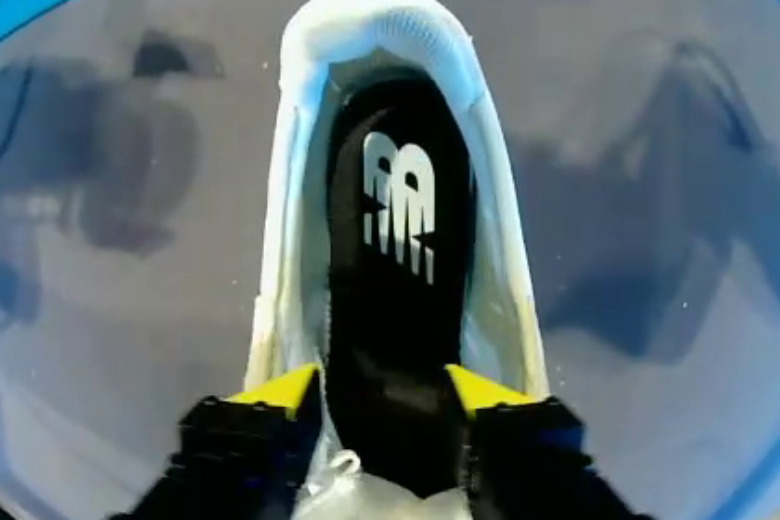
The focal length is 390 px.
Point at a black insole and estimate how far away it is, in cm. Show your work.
Position in the image: (400, 171)
Endpoints: (330, 284), (465, 285)
Apparent size = √((465 - 330)² + (285 - 284)²) = 135 px
Actual size ≈ 5.5 cm
Distance from the camera = focal length · actual size / apparent size = 390 · 5.5 / 135 = 15.9 cm
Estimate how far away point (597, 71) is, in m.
0.181
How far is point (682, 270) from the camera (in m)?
0.190
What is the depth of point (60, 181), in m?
0.200
